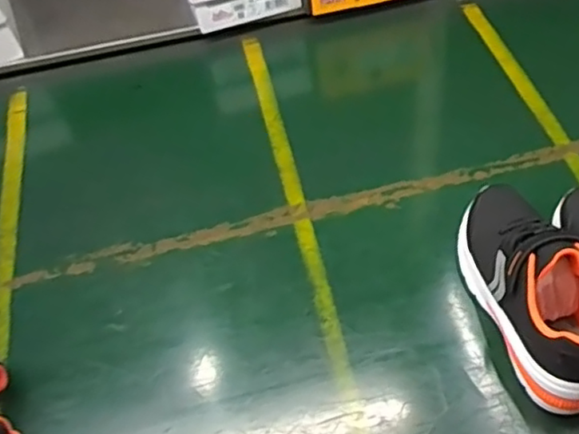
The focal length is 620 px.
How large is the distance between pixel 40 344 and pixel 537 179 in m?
0.597

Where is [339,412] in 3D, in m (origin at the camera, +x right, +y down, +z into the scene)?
(0.049, 0.190, 0.589)

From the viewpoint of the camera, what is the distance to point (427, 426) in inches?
22.35

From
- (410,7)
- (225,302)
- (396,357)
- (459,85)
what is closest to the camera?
(396,357)

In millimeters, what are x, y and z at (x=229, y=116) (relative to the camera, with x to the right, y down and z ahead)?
(-96, -166, 1058)

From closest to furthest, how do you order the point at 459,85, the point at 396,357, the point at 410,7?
1. the point at 396,357
2. the point at 410,7
3. the point at 459,85

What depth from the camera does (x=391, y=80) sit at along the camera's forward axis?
1113 mm

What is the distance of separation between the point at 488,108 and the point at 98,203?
680mm

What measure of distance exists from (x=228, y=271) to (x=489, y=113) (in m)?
0.636

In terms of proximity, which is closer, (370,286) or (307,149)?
(370,286)

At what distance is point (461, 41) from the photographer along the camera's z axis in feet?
3.515

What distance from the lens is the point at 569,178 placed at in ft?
2.413

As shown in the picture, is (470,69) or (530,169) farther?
(470,69)

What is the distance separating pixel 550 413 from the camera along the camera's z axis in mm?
561

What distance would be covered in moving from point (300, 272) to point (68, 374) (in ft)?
0.859

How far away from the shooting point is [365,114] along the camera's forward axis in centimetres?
114.7

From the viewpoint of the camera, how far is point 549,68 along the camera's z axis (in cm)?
112.4

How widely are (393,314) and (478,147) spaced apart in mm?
604

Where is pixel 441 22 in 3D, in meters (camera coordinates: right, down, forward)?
(0.258, -0.328, 1.043)

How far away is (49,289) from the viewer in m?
0.732

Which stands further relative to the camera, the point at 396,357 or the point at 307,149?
the point at 307,149

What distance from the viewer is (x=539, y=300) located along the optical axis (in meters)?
0.568

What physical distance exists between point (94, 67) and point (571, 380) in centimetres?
82.2
